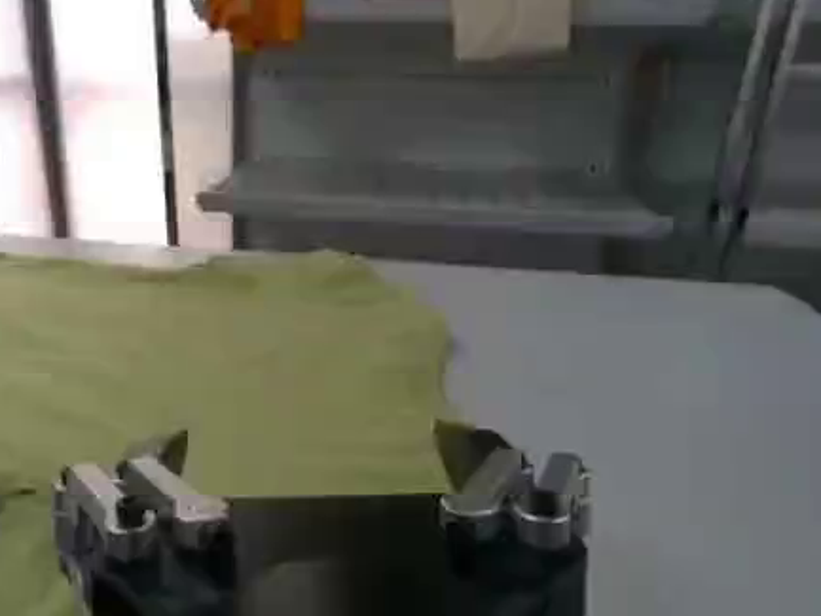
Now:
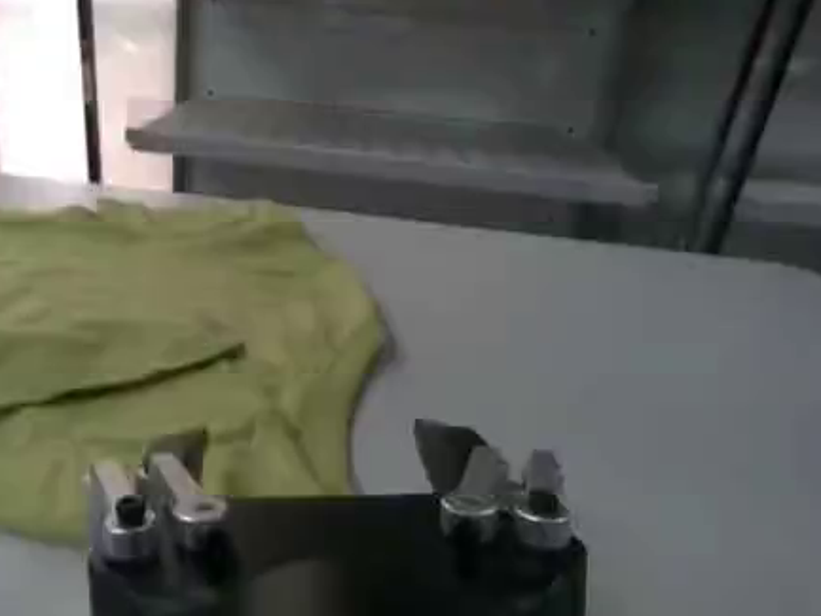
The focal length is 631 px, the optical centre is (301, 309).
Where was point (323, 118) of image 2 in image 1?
[366, 174]
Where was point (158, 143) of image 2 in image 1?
[223, 203]
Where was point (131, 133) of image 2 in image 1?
[201, 196]
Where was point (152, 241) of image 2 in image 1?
[256, 292]
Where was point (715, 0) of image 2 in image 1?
[716, 52]
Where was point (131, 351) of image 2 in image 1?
[264, 368]
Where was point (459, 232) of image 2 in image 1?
[490, 273]
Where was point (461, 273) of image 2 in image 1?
[492, 306]
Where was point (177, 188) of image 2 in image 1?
[237, 241]
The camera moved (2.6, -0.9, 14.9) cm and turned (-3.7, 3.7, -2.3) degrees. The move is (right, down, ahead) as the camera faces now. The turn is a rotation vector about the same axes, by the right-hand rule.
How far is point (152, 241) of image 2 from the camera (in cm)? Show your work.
In image 1: (256, 292)
Lens distortion: small
With the camera's turn undone = (256, 292) rotated by (3.7, -3.7, 2.3) degrees = (216, 248)
Shift in x = 216 − 152 = 64 px
Pixels from centre = 216 − 301 = -85 px
Depth = (focal length × move right − pixels from centre × move ahead) ÷ shift = (631 × 2.6 − (-85) × 14.9) ÷ 64 = (1640.6 − (-1266.5)) ÷ 64 = 2907.1 ÷ 64 = 45.4 cm
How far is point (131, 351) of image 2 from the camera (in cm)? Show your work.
In image 1: (264, 368)
Lens distortion: small
With the camera's turn undone = (264, 368) rotated by (3.7, -3.7, 2.3) degrees = (222, 325)
Shift in x = 222 − 131 = 91 px
Pixels from centre = 222 − 301 = -79 px
Depth = (focal length × move right − pixels from centre × move ahead) ÷ shift = (631 × 2.6 − (-79) × 14.9) ÷ 91 = (1640.6 − (-1177.1)) ÷ 91 = 2817.7 ÷ 91 = 31.0 cm
